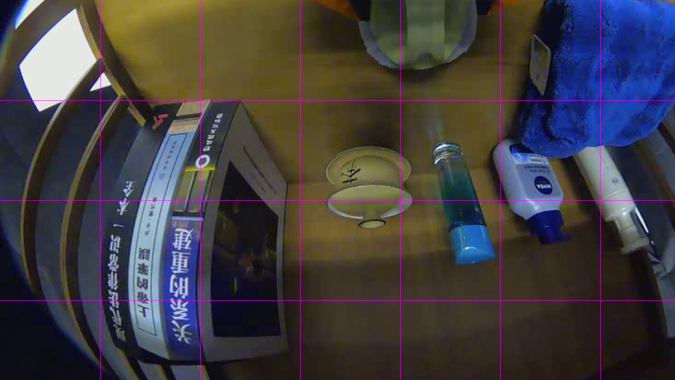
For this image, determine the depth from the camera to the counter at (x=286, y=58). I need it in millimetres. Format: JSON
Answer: {"value_mm": 222}
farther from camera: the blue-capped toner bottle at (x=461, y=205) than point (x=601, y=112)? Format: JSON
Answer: {"value": true}
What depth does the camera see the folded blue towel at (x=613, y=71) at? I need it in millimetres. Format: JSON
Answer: {"value_mm": 131}
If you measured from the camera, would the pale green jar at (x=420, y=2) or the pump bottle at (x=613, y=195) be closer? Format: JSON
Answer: {"value": "pale green jar"}
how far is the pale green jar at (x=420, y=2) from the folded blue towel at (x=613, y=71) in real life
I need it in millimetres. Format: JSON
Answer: {"value_mm": 163}
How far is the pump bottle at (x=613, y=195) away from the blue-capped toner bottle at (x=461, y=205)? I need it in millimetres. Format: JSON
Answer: {"value_mm": 200}
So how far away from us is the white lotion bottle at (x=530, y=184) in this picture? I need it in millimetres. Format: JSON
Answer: {"value_mm": 278}
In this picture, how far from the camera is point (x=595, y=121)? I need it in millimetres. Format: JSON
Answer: {"value_mm": 174}
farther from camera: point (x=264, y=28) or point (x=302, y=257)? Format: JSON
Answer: {"value": "point (x=302, y=257)"}
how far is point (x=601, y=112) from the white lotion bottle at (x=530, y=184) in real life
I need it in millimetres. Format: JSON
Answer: {"value_mm": 127}
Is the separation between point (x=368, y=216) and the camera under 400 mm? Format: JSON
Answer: {"value": true}
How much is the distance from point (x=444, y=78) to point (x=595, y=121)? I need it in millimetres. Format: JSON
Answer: {"value_mm": 143}
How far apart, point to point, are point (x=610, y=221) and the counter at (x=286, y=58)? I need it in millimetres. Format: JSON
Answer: {"value_mm": 415}
